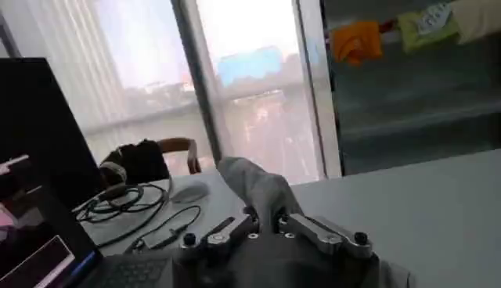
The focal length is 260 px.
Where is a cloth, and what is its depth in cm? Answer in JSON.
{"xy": [355, 39], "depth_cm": 99.9}
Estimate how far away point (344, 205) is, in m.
0.50
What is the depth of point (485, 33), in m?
0.97
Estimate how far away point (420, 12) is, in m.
0.98
